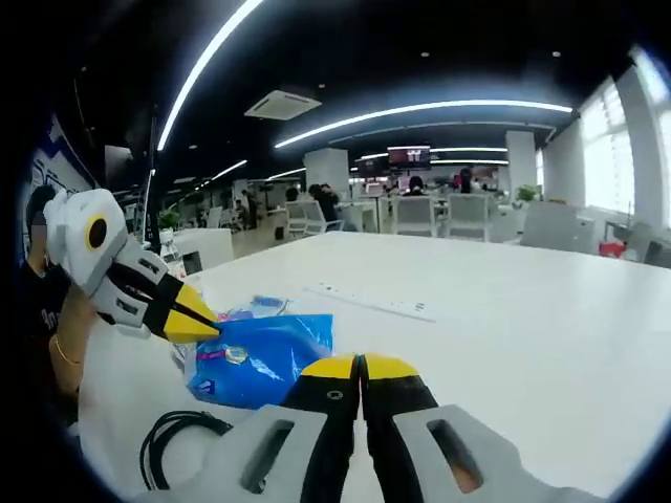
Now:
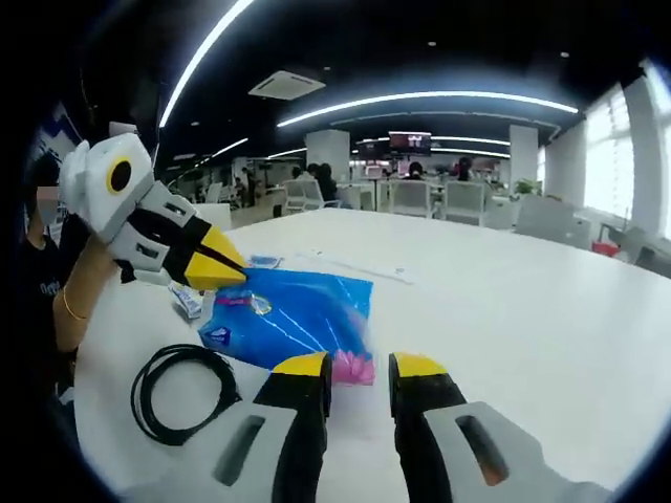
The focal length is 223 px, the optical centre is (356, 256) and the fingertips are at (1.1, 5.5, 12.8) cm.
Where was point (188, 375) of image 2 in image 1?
[192, 442]
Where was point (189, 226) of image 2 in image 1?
[163, 284]
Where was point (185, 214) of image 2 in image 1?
[158, 271]
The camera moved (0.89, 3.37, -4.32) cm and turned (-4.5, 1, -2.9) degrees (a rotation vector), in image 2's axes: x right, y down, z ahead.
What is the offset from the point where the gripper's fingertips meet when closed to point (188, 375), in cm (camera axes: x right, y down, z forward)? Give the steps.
In image 1: (192, 442)
Lens distortion: too large to triangulate
Depth ≈ 16.4 cm
Right of the camera ≈ -18.4 cm
Down from the camera ≈ 13.1 cm
From the fingertips = (right, down, depth) − fingertips = (-18.4, 13.1, 16.4) − (1.1, 5.5, 12.8) = (-19.5, 7.6, 3.6) cm
Would the fingertips close on that exact spot? no
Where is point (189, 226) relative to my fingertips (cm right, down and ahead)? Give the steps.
In image 1: (163, 284)
Lens distortion: too large to triangulate
Depth ≈ 14.0 cm
Right of the camera ≈ -13.4 cm
Down from the camera ≈ -2.3 cm
From the fingertips = (right, down, depth) − fingertips = (-13.4, -2.3, 14.0) − (1.1, 5.5, 12.8) = (-14.5, -7.8, 1.2) cm
Would the fingertips close on that exact spot? no
